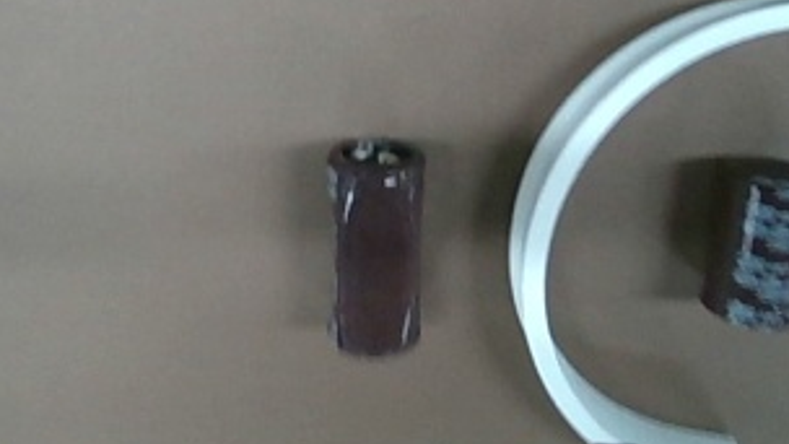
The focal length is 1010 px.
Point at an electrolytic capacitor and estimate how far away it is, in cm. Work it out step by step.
Position in the image: (375, 172)
Opposite edges: (376, 138), (376, 354)
Size in the image = 354 − 138 = 216 px
Real size ≈ 6.6 cm
Distance = focal length × real size / size in the image = 1010 × 6.6 / 216 = 30.9 cm
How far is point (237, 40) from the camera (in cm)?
30.5
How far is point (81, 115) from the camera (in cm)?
31.1
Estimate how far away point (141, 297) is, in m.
0.329
